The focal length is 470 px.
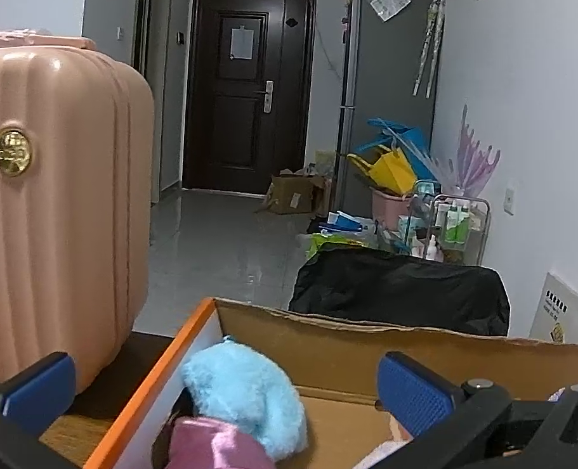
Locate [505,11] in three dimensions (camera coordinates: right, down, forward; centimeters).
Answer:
(90.7, -89.7, 163.7)

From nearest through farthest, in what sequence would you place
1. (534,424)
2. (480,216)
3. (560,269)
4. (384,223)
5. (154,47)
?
1. (534,424)
2. (560,269)
3. (480,216)
4. (384,223)
5. (154,47)

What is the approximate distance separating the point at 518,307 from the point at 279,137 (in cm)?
341.2

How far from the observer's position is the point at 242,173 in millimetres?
4639

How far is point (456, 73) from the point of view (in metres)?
2.296

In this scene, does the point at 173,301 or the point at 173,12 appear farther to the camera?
the point at 173,12

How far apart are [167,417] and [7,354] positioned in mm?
125

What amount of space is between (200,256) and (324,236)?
2.642ft

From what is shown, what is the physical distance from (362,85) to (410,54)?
357mm

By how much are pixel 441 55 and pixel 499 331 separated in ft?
6.784

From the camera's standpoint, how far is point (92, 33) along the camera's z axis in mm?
2336

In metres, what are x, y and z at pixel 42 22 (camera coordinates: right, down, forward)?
(-1.309, -1.179, 2.153)

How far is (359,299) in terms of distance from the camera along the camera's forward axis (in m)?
1.067

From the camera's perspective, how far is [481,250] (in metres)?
1.828

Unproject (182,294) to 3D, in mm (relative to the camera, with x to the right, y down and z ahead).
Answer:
(-534, 303, 2337)

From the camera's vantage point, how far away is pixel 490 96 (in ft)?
6.022

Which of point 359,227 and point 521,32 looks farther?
point 359,227

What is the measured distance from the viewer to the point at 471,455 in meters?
0.078

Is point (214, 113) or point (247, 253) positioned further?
point (214, 113)

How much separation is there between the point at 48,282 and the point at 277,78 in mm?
4401

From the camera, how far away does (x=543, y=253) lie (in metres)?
1.330

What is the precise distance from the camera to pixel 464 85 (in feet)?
7.158

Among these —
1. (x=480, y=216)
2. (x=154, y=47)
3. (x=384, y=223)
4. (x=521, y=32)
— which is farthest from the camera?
(x=154, y=47)
